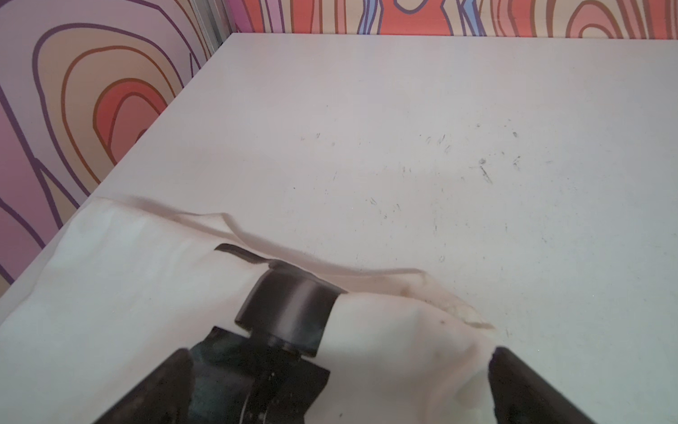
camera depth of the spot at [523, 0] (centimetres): 34
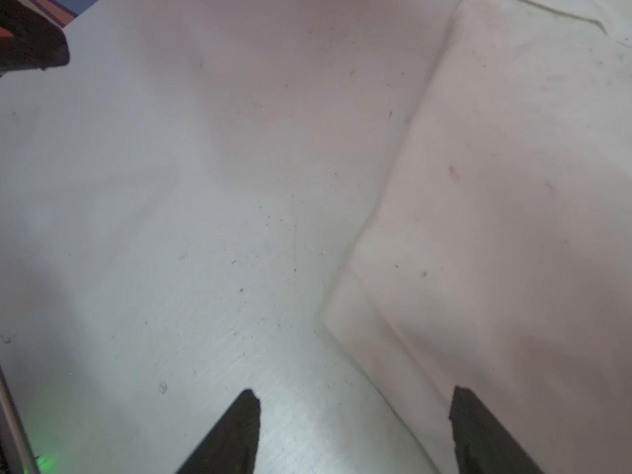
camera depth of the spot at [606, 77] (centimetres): 17
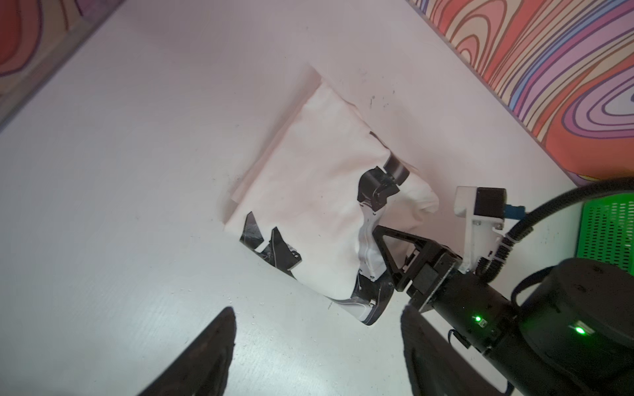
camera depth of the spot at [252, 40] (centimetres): 29
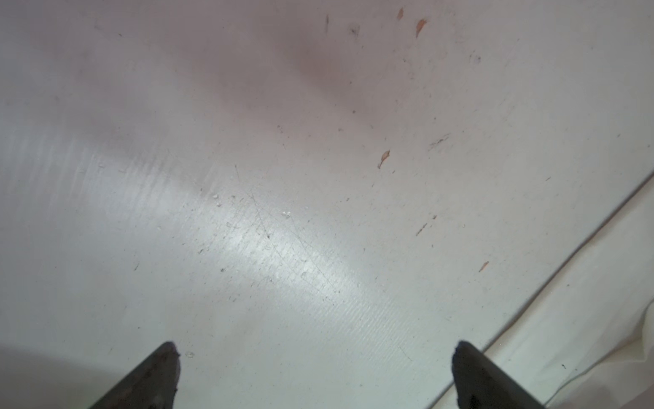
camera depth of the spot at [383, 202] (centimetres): 17
